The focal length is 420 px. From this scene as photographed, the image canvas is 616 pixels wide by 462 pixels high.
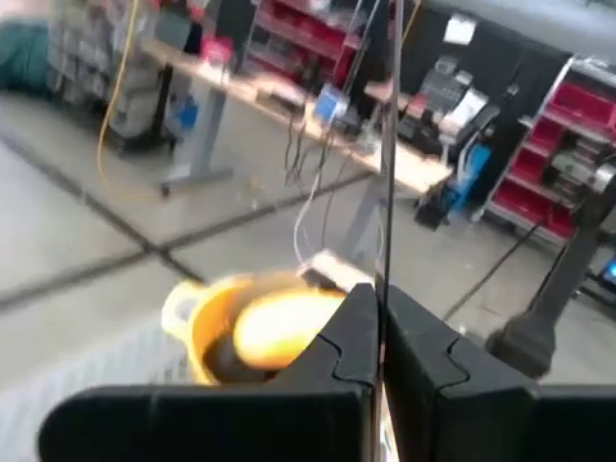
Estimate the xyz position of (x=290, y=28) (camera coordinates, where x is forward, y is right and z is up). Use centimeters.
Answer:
(495.6, -19.6, 239.6)

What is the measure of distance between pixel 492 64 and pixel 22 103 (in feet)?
13.895

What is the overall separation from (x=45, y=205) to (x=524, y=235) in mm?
4163

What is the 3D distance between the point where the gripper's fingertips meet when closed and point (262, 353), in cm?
19.2

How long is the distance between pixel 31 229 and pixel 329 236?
168.5cm

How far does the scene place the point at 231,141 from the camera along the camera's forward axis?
12.151 feet

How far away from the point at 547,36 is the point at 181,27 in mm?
3793

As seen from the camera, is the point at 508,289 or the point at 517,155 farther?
the point at 517,155

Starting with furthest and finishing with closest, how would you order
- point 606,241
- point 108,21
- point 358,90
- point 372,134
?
point 358,90 > point 108,21 > point 372,134 > point 606,241

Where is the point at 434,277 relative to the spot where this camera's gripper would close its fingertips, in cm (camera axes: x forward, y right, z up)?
(282.4, 89.6, -31.8)

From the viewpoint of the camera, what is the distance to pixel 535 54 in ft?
13.279

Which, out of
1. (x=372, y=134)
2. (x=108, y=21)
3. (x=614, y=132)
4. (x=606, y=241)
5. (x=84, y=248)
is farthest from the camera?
(x=614, y=132)

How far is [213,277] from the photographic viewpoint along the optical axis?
213.5 cm

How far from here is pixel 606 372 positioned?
101.69 inches

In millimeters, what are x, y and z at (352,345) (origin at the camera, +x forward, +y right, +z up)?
(70, 8, -20)

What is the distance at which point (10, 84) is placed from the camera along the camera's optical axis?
3.054 meters

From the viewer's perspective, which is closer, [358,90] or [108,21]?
[108,21]

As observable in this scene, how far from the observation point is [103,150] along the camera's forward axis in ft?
9.435

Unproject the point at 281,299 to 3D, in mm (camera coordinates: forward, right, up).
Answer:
(310, -19, -51)

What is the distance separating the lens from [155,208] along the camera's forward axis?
2498 millimetres

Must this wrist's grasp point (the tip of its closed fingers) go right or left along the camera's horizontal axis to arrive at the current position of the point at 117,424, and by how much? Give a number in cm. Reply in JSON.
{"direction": "left", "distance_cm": 3.4}

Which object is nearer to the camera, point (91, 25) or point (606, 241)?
point (606, 241)

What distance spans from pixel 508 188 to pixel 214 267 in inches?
133.22

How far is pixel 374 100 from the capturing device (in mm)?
4568

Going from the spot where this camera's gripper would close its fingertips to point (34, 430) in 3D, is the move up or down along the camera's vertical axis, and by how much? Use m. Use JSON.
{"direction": "down", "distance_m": 0.111}

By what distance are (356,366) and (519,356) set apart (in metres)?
0.636

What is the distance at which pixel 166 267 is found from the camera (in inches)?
82.19
